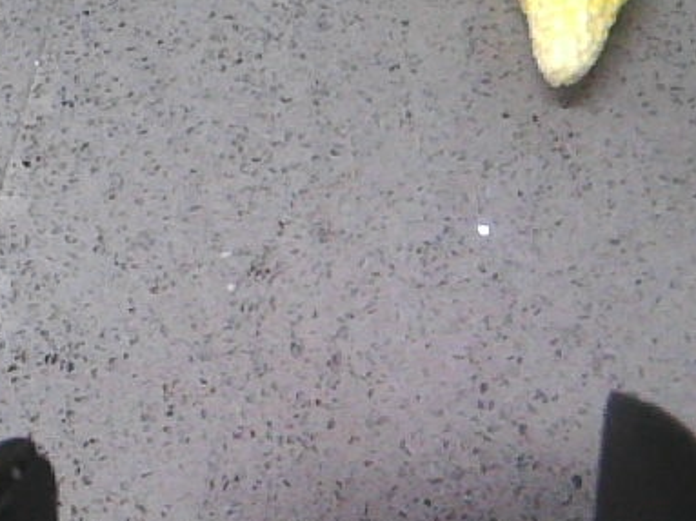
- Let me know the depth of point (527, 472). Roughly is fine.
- 0.24 metres.
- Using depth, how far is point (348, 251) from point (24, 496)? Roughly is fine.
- 0.17 metres.
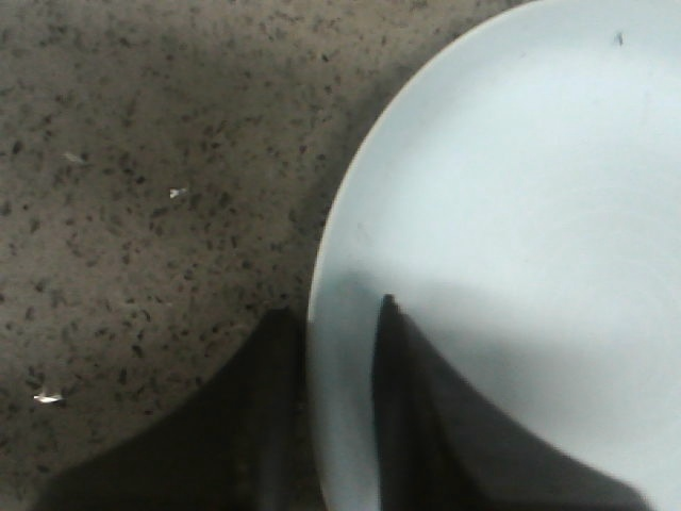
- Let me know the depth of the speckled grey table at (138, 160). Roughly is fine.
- 0.13 metres.
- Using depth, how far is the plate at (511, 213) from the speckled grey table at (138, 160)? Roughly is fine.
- 0.10 metres.
